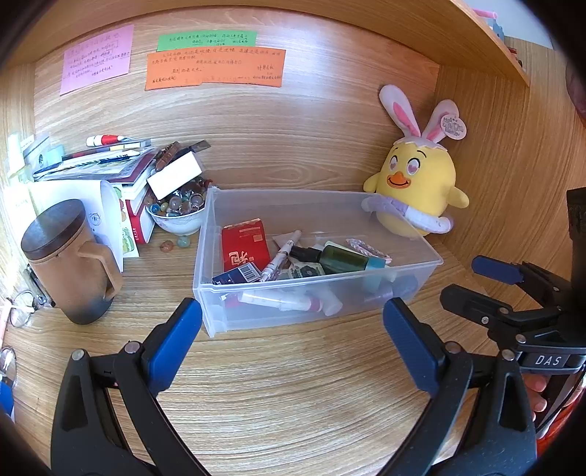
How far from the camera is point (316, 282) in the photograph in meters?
0.18

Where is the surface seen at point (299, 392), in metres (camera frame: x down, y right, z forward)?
(0.136, 0.005, 0.163)

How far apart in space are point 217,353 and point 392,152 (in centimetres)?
39.6

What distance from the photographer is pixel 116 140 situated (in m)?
0.24

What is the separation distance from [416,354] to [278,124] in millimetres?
348

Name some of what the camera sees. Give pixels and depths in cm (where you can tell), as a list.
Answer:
- clear plastic bin [410,289]
- brown lidded mug [70,260]
- yellow chick plush [416,190]: 30.5 cm
- white pen [282,256]: 25.0 cm
- dark green bottle [342,259]: 23.8 cm
- red packet [244,245]: 26.3 cm

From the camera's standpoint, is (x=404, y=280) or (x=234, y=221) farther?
(x=234, y=221)

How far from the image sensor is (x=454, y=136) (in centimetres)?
29.1

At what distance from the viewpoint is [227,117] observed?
29.7 centimetres

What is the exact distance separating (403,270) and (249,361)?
0.17 m

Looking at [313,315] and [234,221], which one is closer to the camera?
[313,315]

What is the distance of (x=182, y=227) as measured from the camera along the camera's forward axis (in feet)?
0.91

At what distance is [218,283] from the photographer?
212mm

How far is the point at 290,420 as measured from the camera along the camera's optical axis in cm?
14.1

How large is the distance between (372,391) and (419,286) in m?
0.14

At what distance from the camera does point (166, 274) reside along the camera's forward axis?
0.812 feet

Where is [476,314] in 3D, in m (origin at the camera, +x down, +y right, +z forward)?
(0.047, 0.111, 0.096)

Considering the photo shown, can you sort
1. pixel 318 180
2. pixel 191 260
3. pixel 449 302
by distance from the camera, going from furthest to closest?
pixel 318 180 → pixel 191 260 → pixel 449 302
